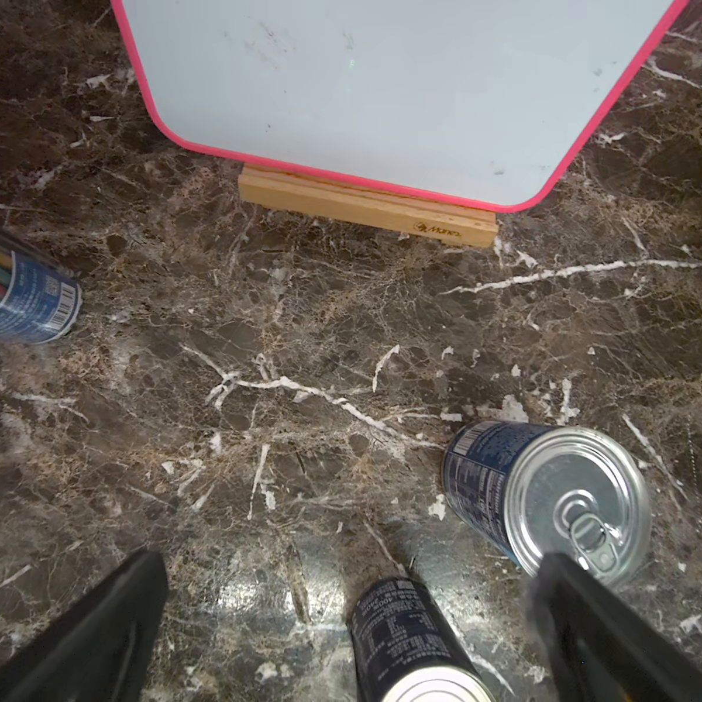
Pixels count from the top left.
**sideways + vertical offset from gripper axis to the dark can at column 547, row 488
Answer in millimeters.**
right: 111 and down: 77

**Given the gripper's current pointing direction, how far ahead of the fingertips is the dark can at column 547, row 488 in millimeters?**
101

